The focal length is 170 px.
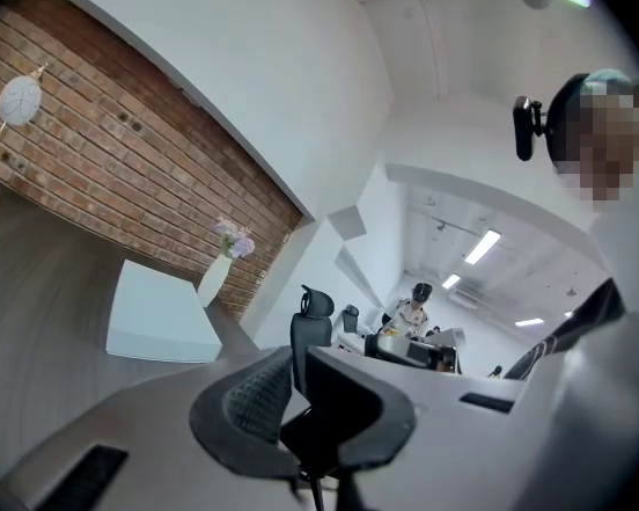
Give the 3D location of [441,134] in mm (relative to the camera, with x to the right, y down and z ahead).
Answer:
(1045, -1009, 1176)

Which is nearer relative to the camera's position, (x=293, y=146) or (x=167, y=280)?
(x=167, y=280)

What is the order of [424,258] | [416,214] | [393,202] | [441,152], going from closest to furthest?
[441,152] → [393,202] → [416,214] → [424,258]

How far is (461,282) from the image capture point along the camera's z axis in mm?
4418

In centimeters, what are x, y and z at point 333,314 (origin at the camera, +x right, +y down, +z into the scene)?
(22.6, 88.9, 256.7)

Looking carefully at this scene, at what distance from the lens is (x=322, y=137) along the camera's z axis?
3.258 ft

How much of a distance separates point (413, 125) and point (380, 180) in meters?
0.694

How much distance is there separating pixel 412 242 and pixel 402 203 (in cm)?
168.3

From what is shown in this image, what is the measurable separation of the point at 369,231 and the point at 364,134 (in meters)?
0.829

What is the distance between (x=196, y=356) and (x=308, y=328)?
593 millimetres

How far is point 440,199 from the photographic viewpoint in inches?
99.39

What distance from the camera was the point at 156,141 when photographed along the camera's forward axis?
0.467 meters

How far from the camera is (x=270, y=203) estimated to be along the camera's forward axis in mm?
1047

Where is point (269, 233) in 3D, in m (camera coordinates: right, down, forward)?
(-0.333, -0.148, 1.129)

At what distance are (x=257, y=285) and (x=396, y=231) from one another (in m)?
2.717

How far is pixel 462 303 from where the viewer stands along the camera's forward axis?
4.722 metres

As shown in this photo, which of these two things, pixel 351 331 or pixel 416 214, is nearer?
pixel 351 331

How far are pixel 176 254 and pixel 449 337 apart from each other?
1.020 metres

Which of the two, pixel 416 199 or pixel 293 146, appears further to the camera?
pixel 416 199

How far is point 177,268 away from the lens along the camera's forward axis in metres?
0.717

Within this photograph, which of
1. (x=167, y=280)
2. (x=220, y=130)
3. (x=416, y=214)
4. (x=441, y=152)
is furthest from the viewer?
(x=416, y=214)

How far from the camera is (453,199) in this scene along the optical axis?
2363 mm

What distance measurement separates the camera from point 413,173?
4.118ft
